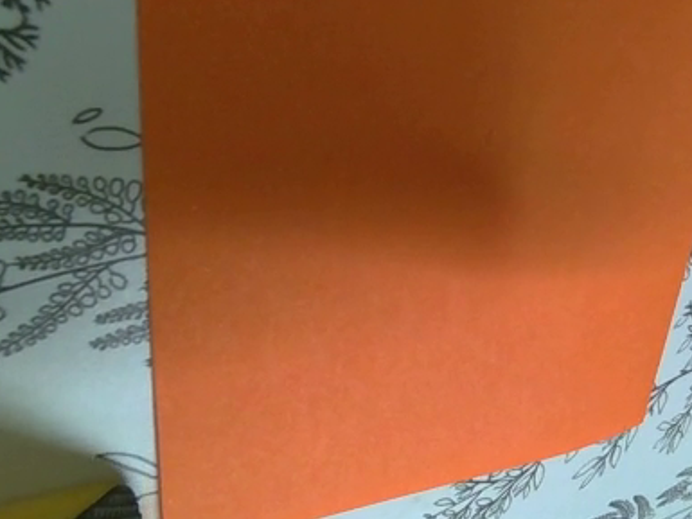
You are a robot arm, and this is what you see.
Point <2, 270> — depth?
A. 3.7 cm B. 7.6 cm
B.
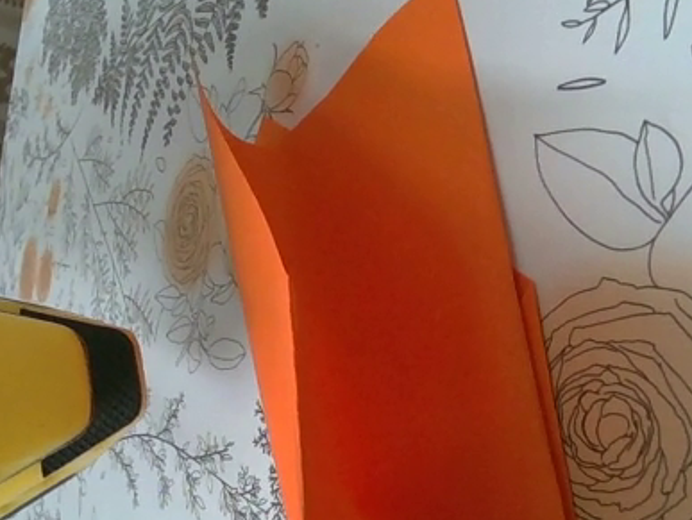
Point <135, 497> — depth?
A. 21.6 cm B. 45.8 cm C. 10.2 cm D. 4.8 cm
A.
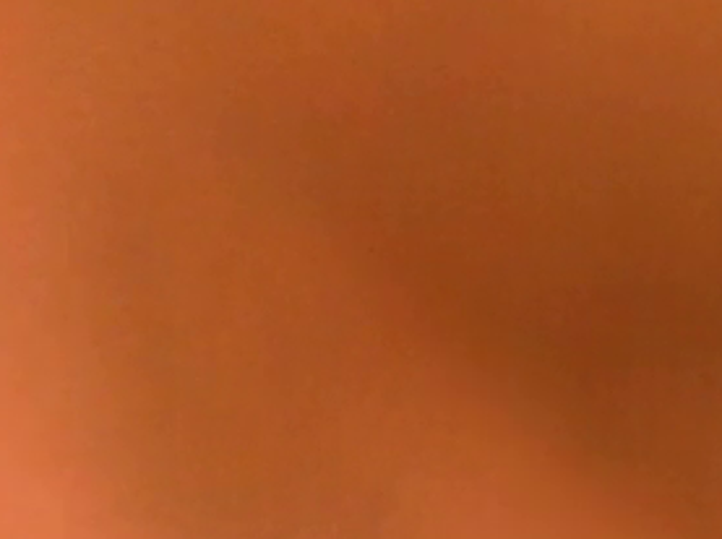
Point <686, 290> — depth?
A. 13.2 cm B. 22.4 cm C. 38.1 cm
A.
